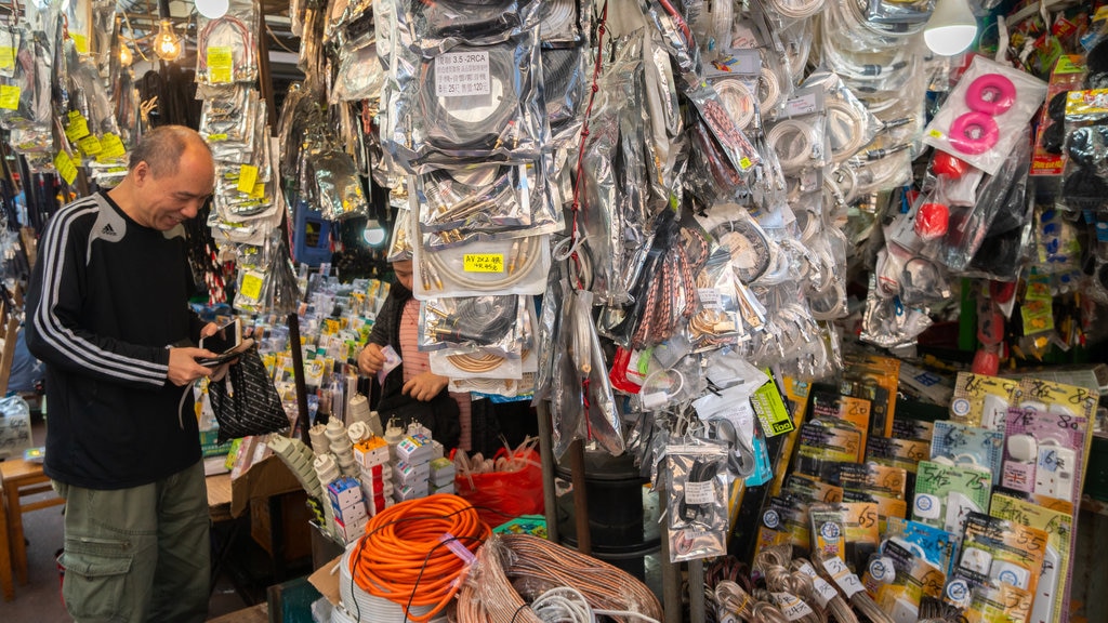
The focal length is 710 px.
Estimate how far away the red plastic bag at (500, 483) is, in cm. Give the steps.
Endpoints: (454, 486), (543, 486)
Real size ≈ 29.4 cm
Size in the image = 543 - 454 = 89 px
Depth = focal length × real size / size in the image = 710 × 29.4 / 89 = 234.5 cm
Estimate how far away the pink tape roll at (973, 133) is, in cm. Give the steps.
Endpoints: (949, 133), (999, 133)
Real size ≈ 16.5 cm
Size in the image = 999 - 949 = 50 px
Depth = focal length × real size / size in the image = 710 × 16.5 / 50 = 234.3 cm
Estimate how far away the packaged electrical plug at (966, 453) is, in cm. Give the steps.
Endpoints: (930, 445), (1001, 460)
Real size ≈ 24.6 cm
Size in the image = √((1001 - 930)² + (460 - 445)²) = 73 px
Depth = focal length × real size / size in the image = 710 × 24.6 / 73 = 239.3 cm
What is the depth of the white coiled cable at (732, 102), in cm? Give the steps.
Endpoints: (720, 79), (748, 127)
Real size ≈ 12.0 cm
Size in the image = √((748 - 720)² + (127 - 79)²) = 56 px
Depth = focal length × real size / size in the image = 710 × 12.0 / 56 = 152.1 cm
